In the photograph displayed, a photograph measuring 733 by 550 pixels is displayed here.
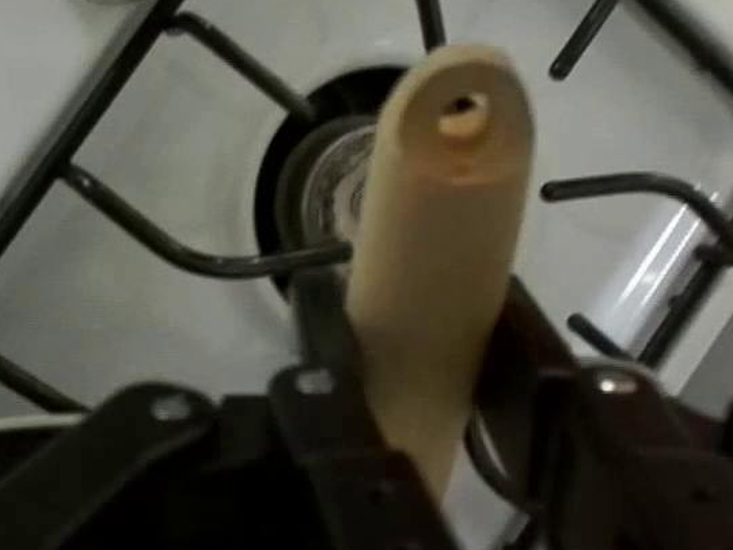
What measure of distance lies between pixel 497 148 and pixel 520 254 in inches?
10.30

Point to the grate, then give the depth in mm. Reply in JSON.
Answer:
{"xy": [10, 217], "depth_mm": 299}

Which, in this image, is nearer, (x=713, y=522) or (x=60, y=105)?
(x=713, y=522)

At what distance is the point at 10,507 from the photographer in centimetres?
9.8

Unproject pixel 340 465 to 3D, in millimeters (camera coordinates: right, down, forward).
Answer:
(-3, 19, 103)

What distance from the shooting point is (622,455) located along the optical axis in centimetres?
11.4

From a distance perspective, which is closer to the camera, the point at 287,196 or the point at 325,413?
the point at 325,413

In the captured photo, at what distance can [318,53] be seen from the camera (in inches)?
13.64

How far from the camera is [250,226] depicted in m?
0.352

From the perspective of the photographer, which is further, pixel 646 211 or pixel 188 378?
pixel 646 211

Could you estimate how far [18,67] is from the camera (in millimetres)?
290

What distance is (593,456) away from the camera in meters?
0.123

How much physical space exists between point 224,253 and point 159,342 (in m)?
0.039

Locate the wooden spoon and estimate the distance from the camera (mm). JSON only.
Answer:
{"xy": [447, 245], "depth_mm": 141}

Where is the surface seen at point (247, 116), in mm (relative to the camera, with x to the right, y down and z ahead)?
(-42, -56, 344)

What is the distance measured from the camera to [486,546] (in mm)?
393

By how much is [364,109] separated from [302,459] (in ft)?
0.872

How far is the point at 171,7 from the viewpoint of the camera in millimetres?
308

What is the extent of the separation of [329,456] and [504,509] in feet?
0.987
